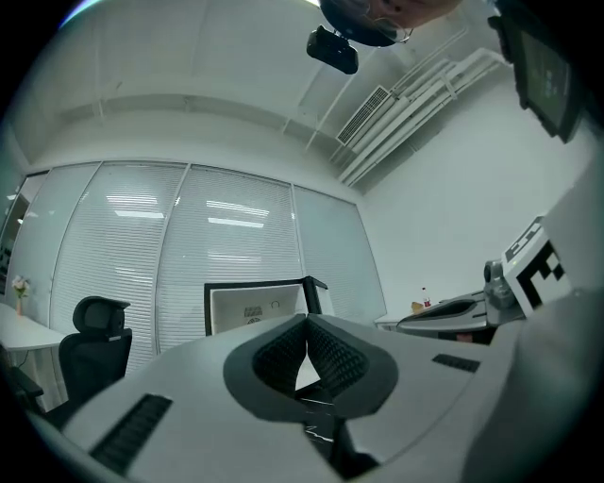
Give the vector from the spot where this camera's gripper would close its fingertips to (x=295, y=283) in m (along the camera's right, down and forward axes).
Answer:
(-0.052, 0.141, 0.534)

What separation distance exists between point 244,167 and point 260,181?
242 millimetres

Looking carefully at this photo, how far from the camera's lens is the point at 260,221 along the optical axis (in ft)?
4.115

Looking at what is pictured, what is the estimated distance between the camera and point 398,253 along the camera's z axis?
5.620 ft

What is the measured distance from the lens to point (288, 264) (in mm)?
1213

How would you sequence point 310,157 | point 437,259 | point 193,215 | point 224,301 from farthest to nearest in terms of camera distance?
point 310,157 → point 437,259 → point 193,215 → point 224,301

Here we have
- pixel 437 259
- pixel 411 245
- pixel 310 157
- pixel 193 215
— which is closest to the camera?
pixel 193 215

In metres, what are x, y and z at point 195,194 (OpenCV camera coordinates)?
(-0.959, -0.410, 1.045)

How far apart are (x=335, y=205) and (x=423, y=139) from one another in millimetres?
1675

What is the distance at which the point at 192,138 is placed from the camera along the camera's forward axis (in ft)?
3.943

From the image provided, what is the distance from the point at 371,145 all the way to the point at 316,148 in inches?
40.49

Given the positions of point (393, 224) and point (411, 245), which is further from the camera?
point (393, 224)

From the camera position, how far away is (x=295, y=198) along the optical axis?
1575mm

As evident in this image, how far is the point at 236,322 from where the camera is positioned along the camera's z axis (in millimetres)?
607

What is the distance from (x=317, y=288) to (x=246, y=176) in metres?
1.326

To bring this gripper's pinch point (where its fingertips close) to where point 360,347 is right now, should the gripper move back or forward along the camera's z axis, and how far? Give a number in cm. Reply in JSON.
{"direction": "back", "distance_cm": 4.9}

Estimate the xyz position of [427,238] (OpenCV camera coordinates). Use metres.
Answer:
(1.467, -0.039, 1.411)

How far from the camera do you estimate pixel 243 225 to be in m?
1.156

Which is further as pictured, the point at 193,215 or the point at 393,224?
the point at 393,224

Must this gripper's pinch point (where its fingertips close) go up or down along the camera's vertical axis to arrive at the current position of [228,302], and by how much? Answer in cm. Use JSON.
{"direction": "down", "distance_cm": 22.6}

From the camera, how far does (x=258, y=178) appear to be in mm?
1439

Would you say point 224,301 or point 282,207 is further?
point 282,207

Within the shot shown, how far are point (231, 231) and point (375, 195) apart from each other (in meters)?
2.122

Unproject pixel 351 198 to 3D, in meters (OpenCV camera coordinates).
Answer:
(0.724, -0.675, 2.143)

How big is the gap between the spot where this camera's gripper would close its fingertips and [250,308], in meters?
0.700

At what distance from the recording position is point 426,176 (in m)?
1.448

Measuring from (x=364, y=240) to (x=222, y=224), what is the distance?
5.613 ft
